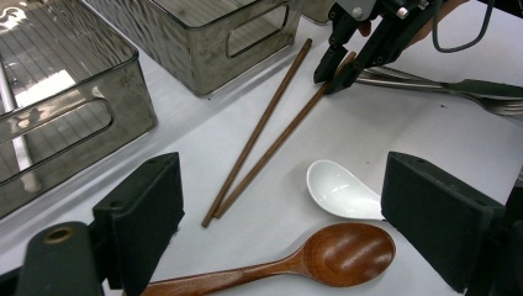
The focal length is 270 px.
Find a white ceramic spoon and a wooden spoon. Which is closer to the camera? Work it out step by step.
White ceramic spoon: pixel (339, 190), depth ≈ 21.1 cm
Wooden spoon: pixel (344, 253), depth ≈ 18.4 cm
Compare the depths: 18.4 < 21.1
Answer: wooden spoon
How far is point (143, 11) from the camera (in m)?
0.24
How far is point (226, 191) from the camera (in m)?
0.21
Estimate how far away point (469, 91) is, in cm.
29.1
